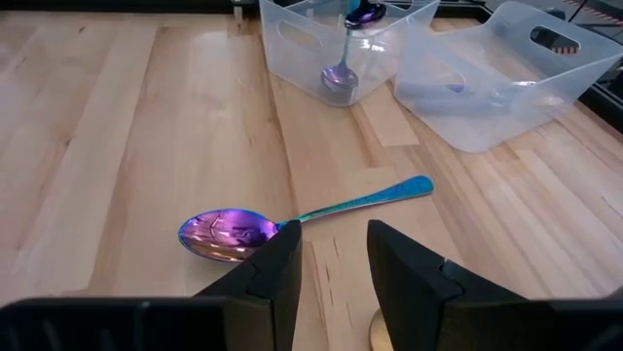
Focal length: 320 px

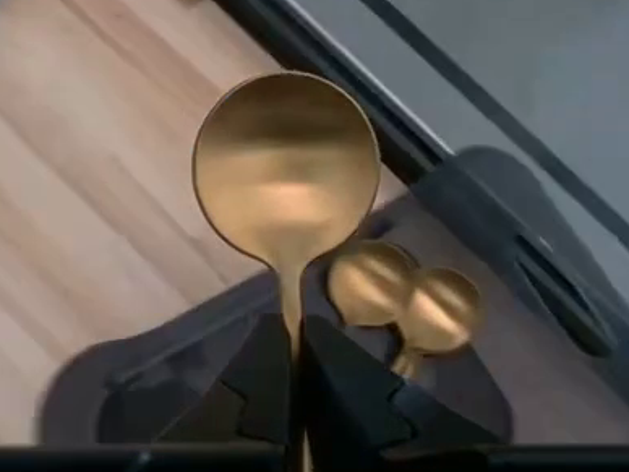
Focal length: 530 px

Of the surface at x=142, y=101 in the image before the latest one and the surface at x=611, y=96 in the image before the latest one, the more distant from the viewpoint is the surface at x=611, y=96 in the image before the latest one.
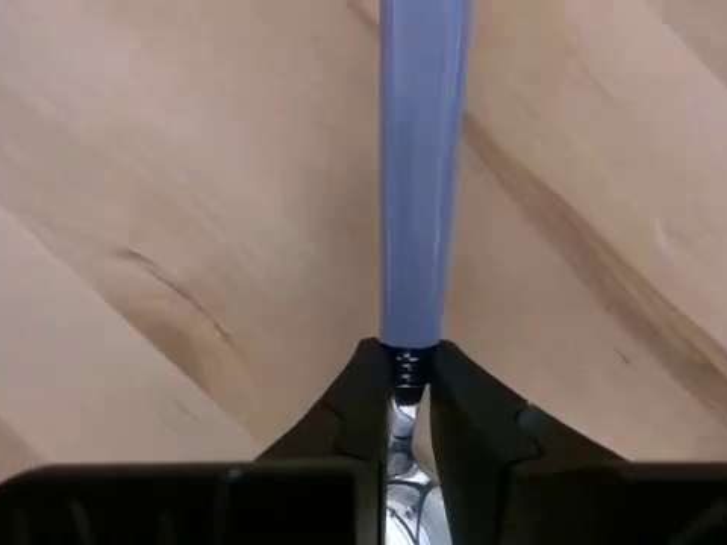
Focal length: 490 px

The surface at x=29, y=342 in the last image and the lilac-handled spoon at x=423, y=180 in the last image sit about 4.5 inches from each other.
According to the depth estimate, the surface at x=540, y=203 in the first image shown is 11.1 inches from the camera.
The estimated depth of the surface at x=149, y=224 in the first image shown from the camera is 9.1 inches.
